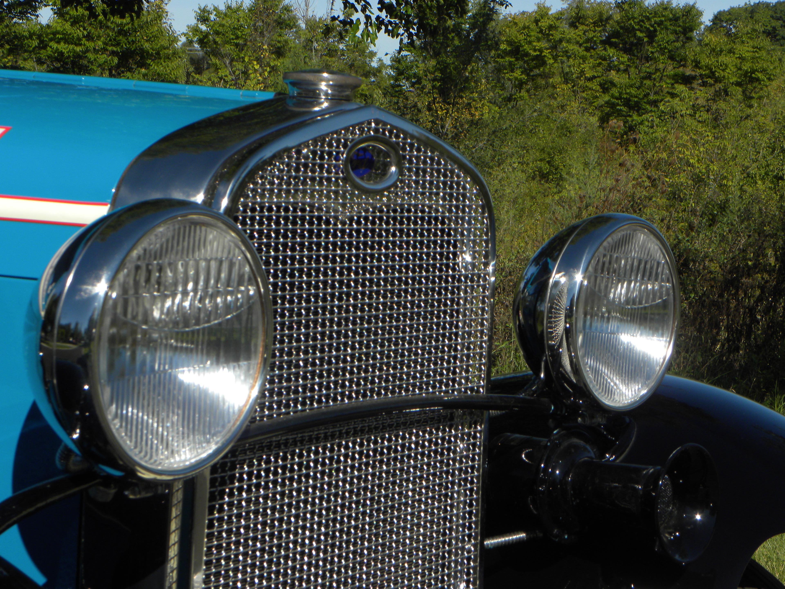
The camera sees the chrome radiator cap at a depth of 44.8 inches.
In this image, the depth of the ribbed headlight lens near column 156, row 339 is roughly 36.5 inches.
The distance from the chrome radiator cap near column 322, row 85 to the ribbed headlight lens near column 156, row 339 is 13.6 inches.
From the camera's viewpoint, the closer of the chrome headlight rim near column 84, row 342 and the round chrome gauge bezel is the chrome headlight rim.
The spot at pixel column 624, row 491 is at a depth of 46.8 inches.
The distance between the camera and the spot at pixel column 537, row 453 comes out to 50.3 inches.
